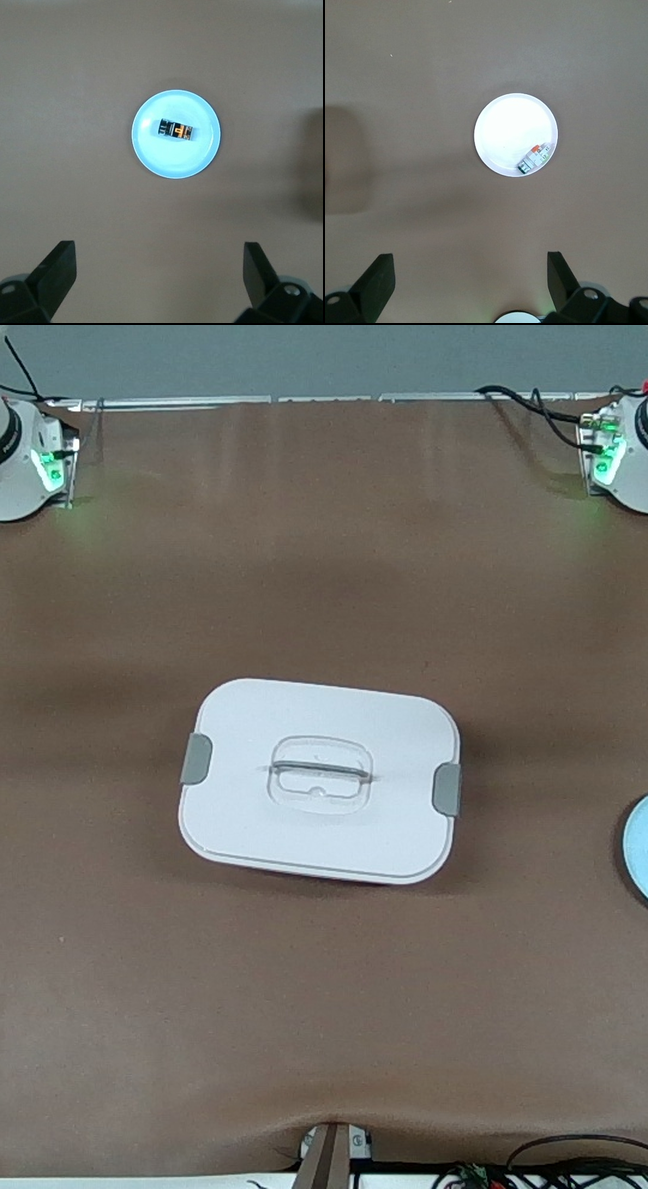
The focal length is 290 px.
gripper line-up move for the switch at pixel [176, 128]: 0.009 m to the right, 0.068 m up
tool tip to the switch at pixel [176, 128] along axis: 0.420 m
